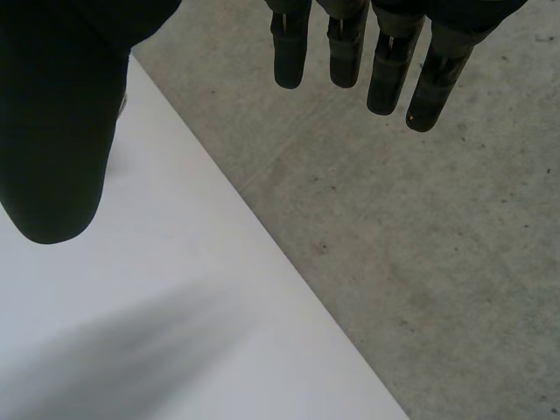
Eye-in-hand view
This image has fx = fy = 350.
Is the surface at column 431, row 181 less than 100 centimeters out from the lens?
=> yes
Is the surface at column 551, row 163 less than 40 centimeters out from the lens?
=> no
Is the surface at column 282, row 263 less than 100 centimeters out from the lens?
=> yes
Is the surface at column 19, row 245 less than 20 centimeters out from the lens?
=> no
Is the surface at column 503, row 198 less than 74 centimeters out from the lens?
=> yes
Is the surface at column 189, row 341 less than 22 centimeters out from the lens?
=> no
